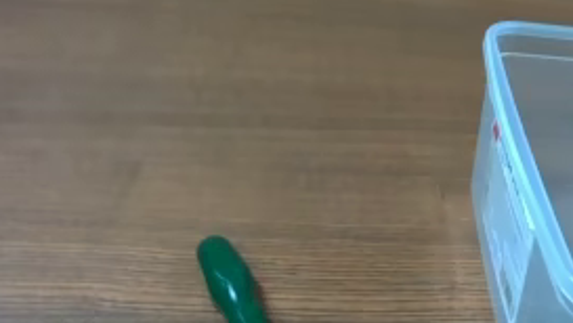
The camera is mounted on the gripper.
the green-handled screwdriver near column 242, row 313 or point column 307, row 24 farther away: point column 307, row 24
depth to point column 267, row 76 (cm): 45.6
the green-handled screwdriver near column 242, row 313 distance from point column 141, row 191 (cm): 10.3
